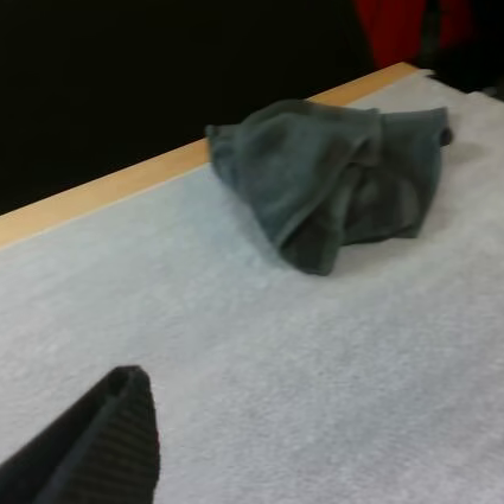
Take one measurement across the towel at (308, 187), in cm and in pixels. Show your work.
Physical span ≈ 21.2 cm
Endpoints: (222, 183), (435, 194)
Apparent span = √((435 - 222)² + (194 - 183)²) = 213 px
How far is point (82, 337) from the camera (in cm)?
57.7
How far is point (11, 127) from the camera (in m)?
1.03
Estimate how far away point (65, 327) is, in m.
0.58
